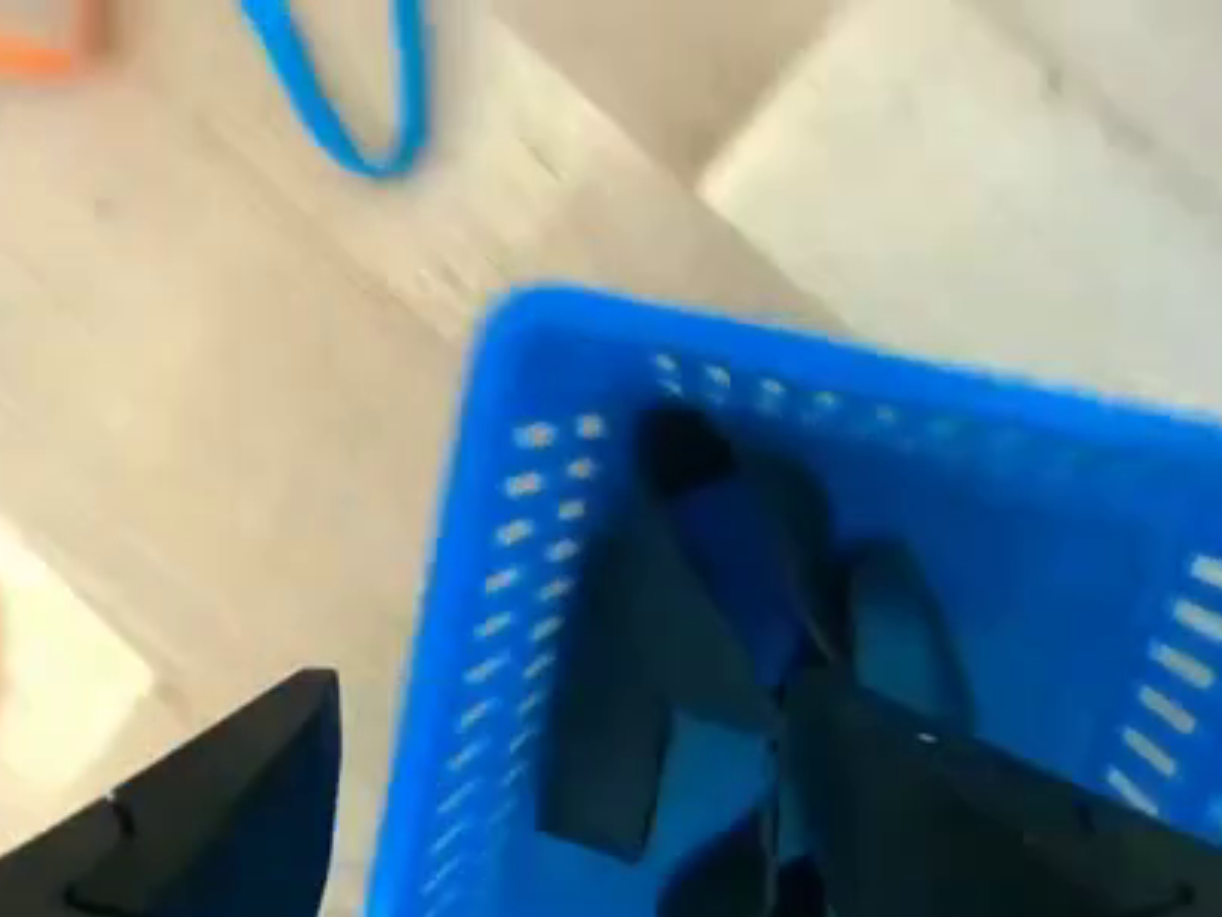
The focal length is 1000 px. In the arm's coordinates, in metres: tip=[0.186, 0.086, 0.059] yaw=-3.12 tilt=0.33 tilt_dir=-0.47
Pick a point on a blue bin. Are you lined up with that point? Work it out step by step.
Blue bin: pixel (1196, 576)
Where the gripper would land: (642, 604)
Error right in the picture ≈ 0.079 m
Error up in the picture ≈ 0.007 m
Picture right, in the arm's axes = (cos(yaw), sin(yaw)) = (cos(-3.12), sin(-3.12)) = (-1.000, -0.022)
Picture up, in the arm's axes = (-sin(yaw), cos(yaw)) = (0.022, -1.000)
Move = error right × picture right + error up × picture up = 0.079 × (-1.000, -0.022) + 0.007 × (0.022, -1.000) = (-0.079, -0.009) m
Goal = tip + move = (0.186, 0.086) + (-0.079, -0.009) = (0.107, 0.077) m
Length of the move = √((-0.079)² + (-0.009)²) = 0.080 m
Lined up (within 0.02 m)? 0.080 ≥ 0.02, so no
